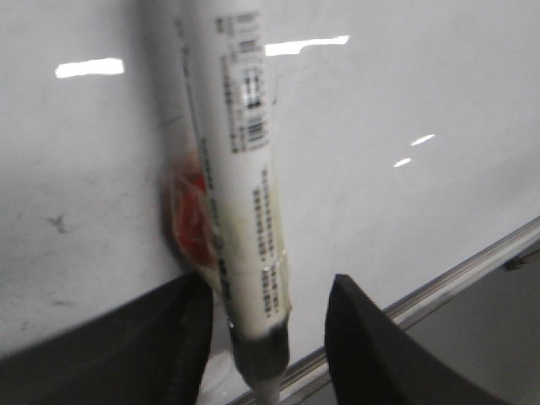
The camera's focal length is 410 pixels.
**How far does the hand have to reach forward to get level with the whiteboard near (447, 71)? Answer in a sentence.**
To be level with the whiteboard near (447, 71), the gripper must still advance 6.1 cm.

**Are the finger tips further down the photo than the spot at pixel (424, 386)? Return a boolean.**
False.

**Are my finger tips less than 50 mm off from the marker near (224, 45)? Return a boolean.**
False

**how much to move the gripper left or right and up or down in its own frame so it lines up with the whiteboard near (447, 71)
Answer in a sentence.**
The in-plane displacement from the gripper axis to the whiteboard near (447, 71) amounts to 6.7 cm right and 5.7 cm up.

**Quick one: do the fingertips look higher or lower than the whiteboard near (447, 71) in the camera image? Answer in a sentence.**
The fingertips are lower in the camera image.

